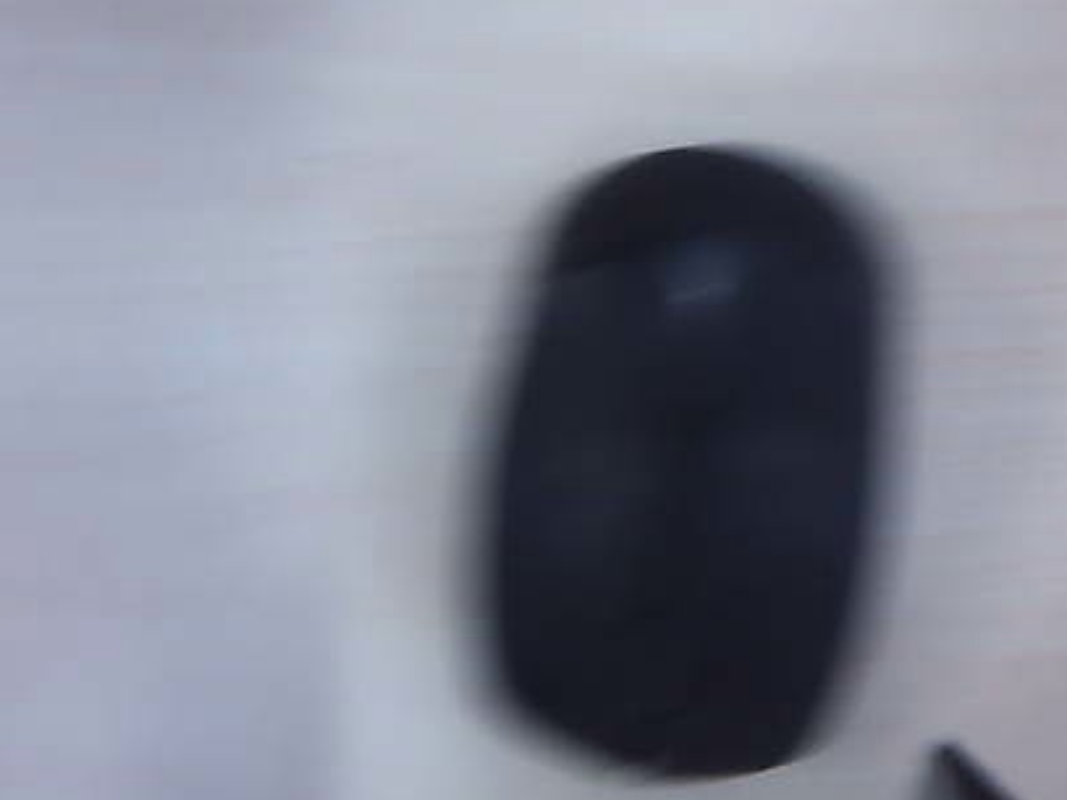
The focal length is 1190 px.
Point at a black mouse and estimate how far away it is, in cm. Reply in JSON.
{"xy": [682, 460], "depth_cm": 17.5}
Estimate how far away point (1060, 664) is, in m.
0.202
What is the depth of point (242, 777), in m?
0.221
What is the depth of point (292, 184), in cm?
20.8
